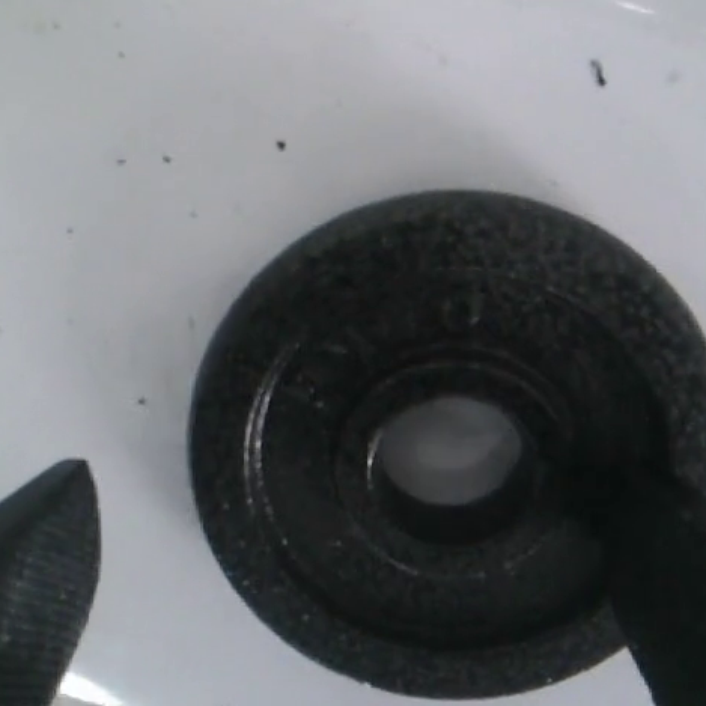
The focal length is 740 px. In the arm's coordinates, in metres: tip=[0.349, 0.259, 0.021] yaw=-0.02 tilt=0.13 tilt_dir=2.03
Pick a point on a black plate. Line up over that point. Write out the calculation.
Black plate: at (294, 437)
Going straight down, the gripper lands at: (362, 497)
Error right in the image ~ -0.011 m
Error up in the image ~ 0.010 m
Image right, in the arm's axes = (cos(yaw), sin(yaw)) = (cos(-0.02), sin(-0.02)) = (1.000, -0.020)
Image up, in the arm's axes = (-sin(yaw), cos(yaw)) = (0.020, 1.000)
Move = error right * image right + error up * image up = -0.011 * (1.000, -0.020) + 0.010 * (0.020, 1.000) = (-0.011, 0.010) m
Goal = tip + move = (0.349, 0.259) + (-0.011, 0.010) = (0.338, 0.269) m
Length of the move = sqrt((-0.011)**2 + 0.010**2) = 0.015 m
Lined up to begin with (within 0.02 m)? 0.015 < 0.02, so yes
